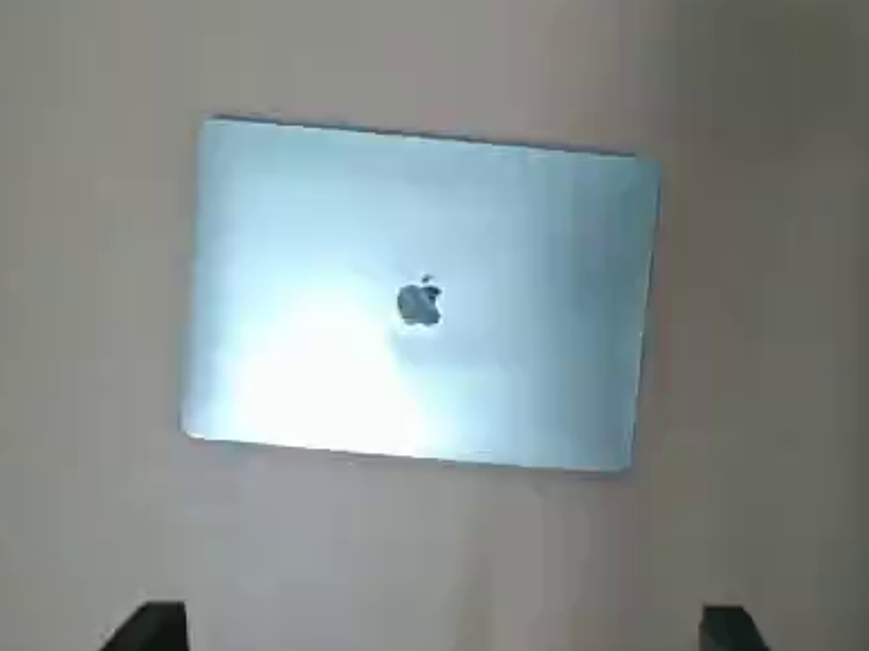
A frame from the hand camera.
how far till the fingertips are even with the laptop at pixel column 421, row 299 0.437 metres
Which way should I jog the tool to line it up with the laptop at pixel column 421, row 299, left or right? left
